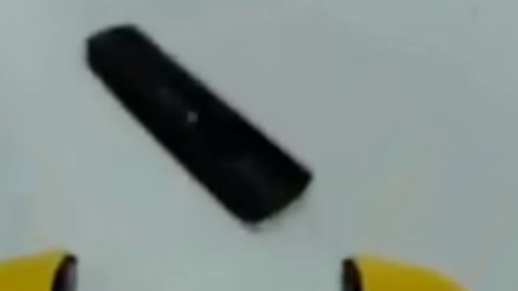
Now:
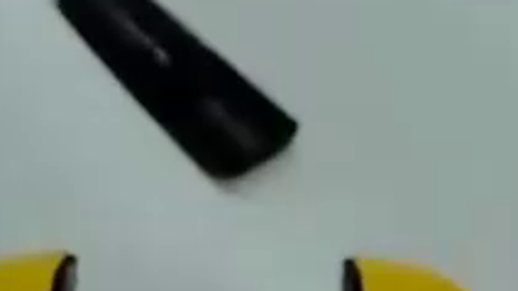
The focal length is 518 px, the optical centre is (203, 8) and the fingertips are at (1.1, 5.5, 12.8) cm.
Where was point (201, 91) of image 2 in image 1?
[227, 149]
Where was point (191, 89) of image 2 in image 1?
[218, 146]
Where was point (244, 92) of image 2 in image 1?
[263, 146]
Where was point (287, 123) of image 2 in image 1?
[302, 174]
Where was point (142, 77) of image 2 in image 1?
[173, 133]
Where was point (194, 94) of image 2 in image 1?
[220, 150]
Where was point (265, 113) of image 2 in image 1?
[281, 164]
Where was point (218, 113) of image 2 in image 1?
[241, 166]
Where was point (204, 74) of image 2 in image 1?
[226, 130]
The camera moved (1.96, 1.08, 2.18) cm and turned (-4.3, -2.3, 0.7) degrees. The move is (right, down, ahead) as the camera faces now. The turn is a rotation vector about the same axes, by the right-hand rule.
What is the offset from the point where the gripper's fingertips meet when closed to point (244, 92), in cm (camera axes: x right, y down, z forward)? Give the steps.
Match in image 1: (263, 146)
Lens distortion: small
Corrected for the turn = (263, 146) rotated by (4.3, 2.3, -0.7) degrees = (284, 105)
Disparity in x = 284 - 244 = 40 px
Pixels from centre = 284 - 203 = 81 px
Depth = (focal length · move right - pixels from centre · move ahead) / disparity = (518 · 1.96 - 81 · 2.18) / 40 = (1015.28 - 176.58) / 40 = 838.7 / 40 = 21.0 cm
Right of the camera = (x - centre x) · depth / focal length = (244 - 203) · 21.0 / 518 = 1.7 cm
Down from the camera = (y - centre y) · depth / focal length = (92 - 8) · 21.0 / 518 = 3.4 cm
Offset = (right, down, depth) - fingertips = (1.7, 3.4, 21.0) - (1.1, 5.5, 12.8) = (0.6, -2.1, 8.2) cm
If I closed now, would that point be between the fingertips? no
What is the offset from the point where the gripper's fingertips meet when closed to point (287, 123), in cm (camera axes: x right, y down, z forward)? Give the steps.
Match in image 1: (302, 174)
Lens distortion: too large to triangulate
Depth ≈ 19.6 cm
Right of the camera ≈ 3.2 cm
Down from the camera ≈ 4.5 cm
Offset = (right, down, depth) - fingertips = (3.2, 4.5, 19.6) - (1.1, 5.5, 12.8) = (2.1, -1.0, 6.8) cm
If I closed now, would that point be between the fingertips? no
